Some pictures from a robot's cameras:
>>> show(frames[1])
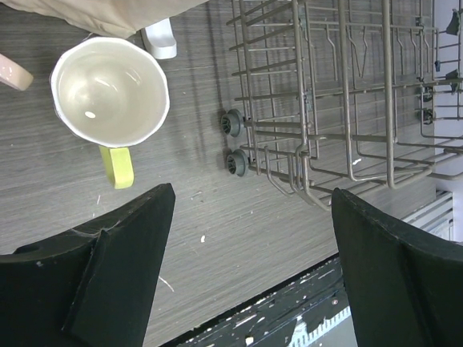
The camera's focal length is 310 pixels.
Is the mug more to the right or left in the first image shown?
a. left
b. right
a
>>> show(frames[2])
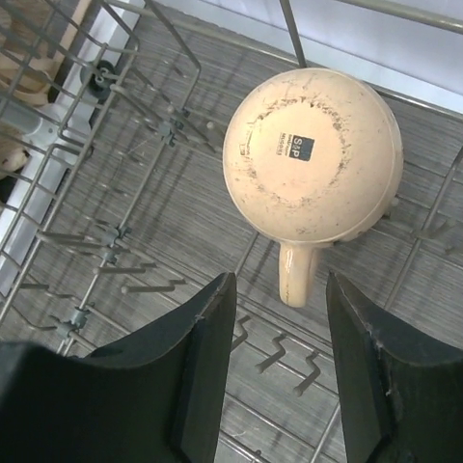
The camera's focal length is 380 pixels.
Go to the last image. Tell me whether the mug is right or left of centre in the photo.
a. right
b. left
a
